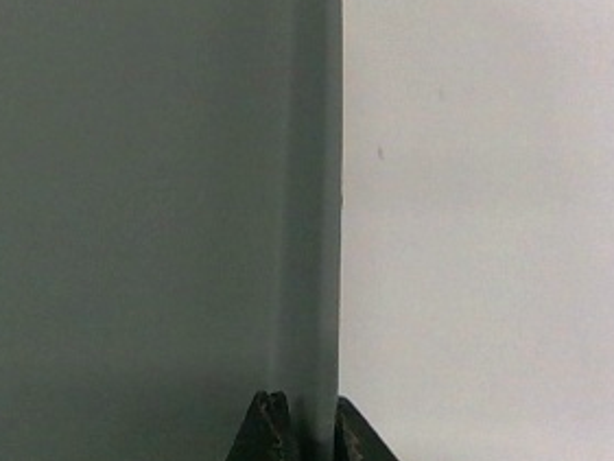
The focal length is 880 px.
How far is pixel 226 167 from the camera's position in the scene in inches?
5.07

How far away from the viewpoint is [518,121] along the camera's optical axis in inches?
10.32

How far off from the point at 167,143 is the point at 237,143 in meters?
0.011

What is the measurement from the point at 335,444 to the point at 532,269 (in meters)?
0.160

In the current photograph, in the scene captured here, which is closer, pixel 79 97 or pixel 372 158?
pixel 79 97

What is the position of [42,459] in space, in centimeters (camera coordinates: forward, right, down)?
(10.9, -3.4, 2.9)

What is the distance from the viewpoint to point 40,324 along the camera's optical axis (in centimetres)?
11.9

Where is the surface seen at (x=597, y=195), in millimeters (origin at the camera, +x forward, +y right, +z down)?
(248, 78, -10)

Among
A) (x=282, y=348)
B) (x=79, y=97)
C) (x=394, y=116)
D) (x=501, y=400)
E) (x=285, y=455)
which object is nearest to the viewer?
(x=285, y=455)

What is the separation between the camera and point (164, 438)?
110 millimetres

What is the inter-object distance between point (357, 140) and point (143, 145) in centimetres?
13.7

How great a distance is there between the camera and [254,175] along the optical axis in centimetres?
12.8

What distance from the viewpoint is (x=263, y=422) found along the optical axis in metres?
0.092

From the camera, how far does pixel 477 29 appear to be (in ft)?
0.919

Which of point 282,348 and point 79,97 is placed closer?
point 282,348

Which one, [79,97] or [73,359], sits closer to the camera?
[73,359]

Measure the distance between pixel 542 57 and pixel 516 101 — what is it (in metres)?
0.018

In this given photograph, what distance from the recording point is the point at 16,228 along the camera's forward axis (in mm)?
127

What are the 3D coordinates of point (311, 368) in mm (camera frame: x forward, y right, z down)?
(102, 0, 16)

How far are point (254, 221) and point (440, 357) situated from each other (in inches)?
4.65

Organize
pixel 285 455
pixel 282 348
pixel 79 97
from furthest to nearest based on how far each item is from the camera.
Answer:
1. pixel 79 97
2. pixel 282 348
3. pixel 285 455

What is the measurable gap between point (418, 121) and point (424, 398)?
8.5 cm

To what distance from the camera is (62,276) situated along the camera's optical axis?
12.2 cm
